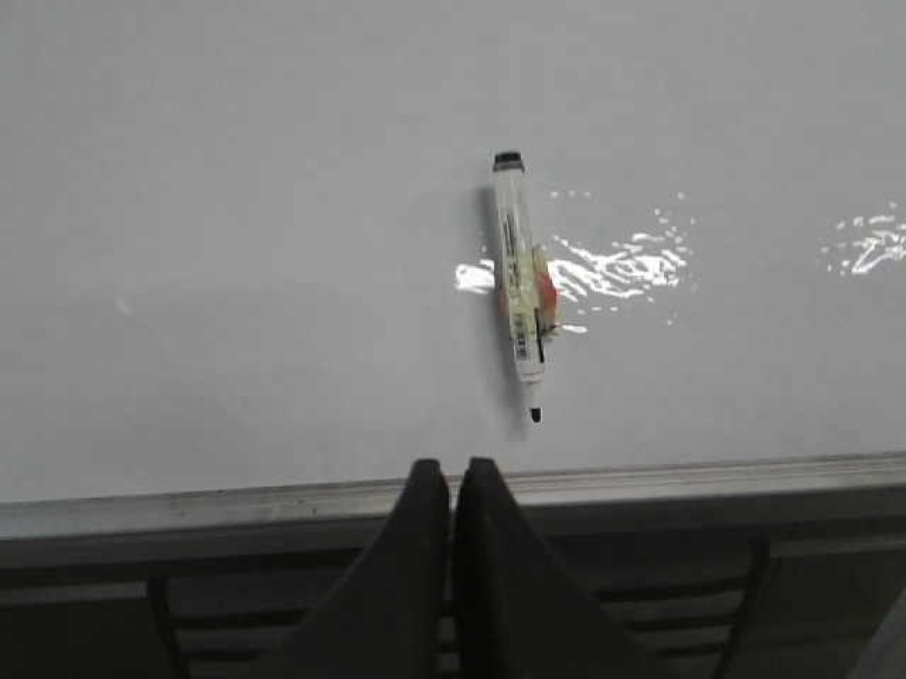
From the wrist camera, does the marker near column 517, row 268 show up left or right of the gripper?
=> Right
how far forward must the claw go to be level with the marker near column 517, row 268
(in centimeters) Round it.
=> 23 cm
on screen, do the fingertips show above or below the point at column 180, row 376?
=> Below
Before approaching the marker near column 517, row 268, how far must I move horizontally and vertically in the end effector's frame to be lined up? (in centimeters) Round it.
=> Right: 3 cm / down: 3 cm
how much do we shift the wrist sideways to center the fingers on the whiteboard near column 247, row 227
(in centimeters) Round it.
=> Left: 10 cm
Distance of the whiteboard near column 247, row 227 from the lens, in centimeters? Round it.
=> 36 cm
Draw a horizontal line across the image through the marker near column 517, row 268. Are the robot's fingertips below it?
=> Yes
